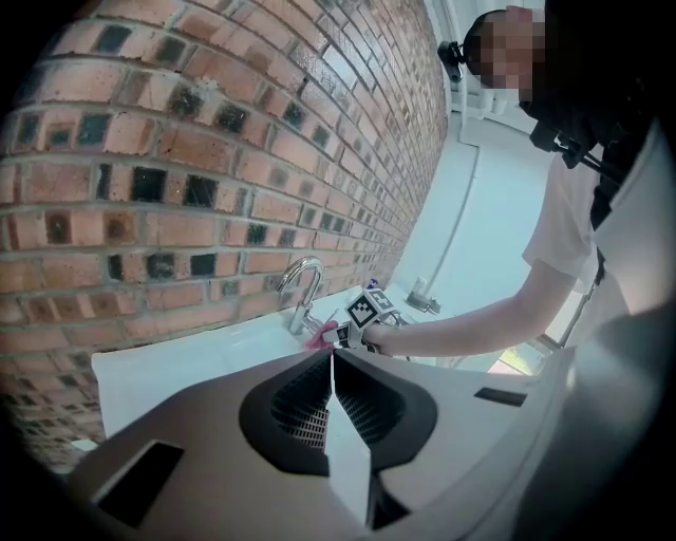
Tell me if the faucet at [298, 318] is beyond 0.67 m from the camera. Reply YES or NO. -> NO
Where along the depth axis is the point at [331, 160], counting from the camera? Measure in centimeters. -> about 34.7 cm
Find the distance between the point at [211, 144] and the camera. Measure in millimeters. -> about 161 mm
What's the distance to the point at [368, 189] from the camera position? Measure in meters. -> about 0.531 m
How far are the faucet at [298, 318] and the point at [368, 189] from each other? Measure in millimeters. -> about 490 mm
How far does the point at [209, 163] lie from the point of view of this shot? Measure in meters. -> about 0.174 m
